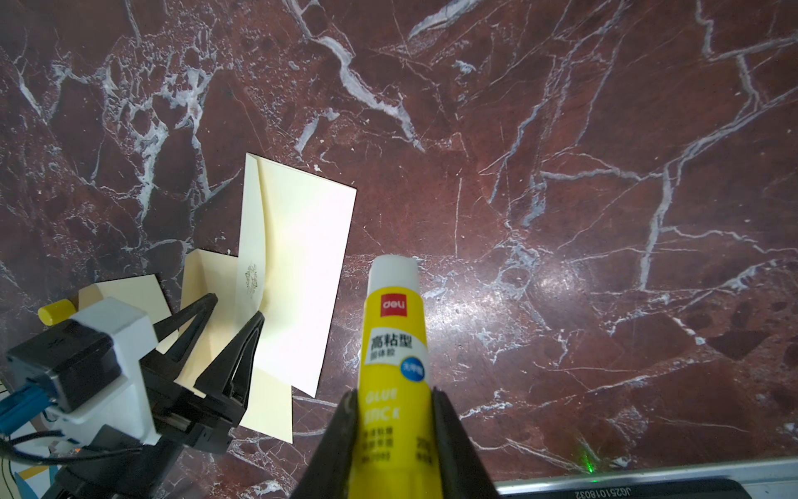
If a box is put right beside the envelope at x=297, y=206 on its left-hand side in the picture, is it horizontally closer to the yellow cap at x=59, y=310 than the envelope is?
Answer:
Yes
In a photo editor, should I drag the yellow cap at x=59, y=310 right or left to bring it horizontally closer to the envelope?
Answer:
Right
